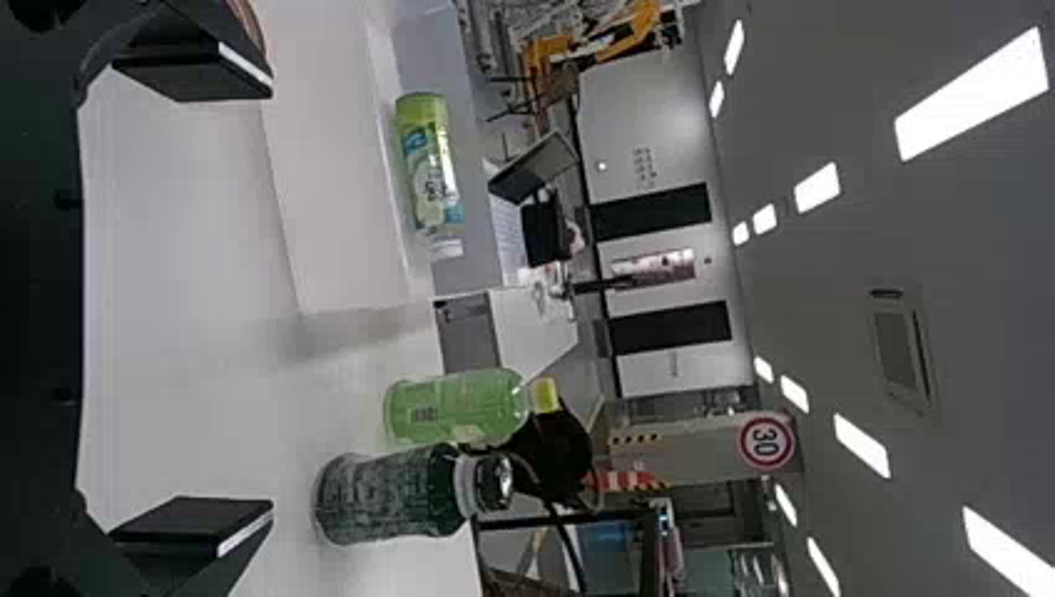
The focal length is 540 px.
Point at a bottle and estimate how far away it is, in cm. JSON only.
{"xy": [404, 493], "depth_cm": 36.5}
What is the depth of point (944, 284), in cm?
317.5
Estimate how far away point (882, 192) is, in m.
3.755
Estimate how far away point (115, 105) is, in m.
0.278
